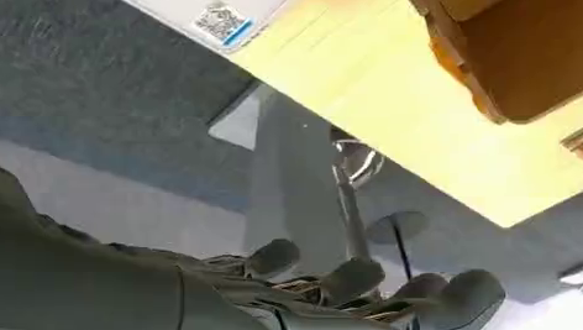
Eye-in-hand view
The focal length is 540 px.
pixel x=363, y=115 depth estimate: 0.4 m
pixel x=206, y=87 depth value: 1.4 m
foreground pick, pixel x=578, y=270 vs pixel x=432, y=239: Pixel x=432, y=239
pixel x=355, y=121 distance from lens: 0.4 m
